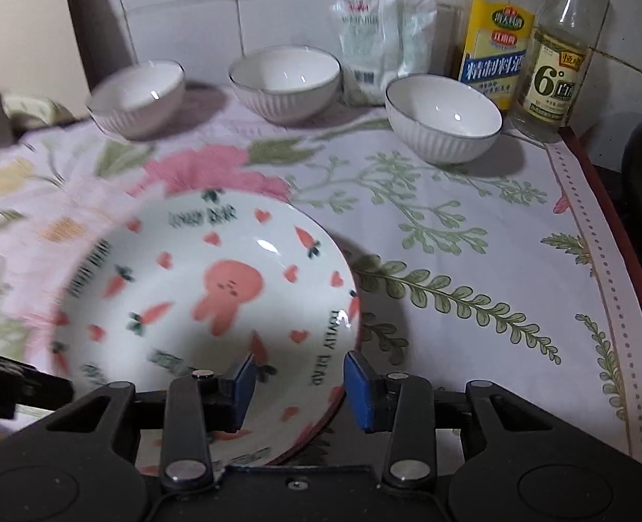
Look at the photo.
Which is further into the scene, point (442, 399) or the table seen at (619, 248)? The table seen at (619, 248)
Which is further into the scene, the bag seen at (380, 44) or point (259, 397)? The bag seen at (380, 44)
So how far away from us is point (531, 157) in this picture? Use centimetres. 38 centimetres
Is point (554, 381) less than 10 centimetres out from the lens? Nope
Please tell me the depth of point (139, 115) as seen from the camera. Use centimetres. 34 centimetres
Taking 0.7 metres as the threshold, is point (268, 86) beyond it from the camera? Nope
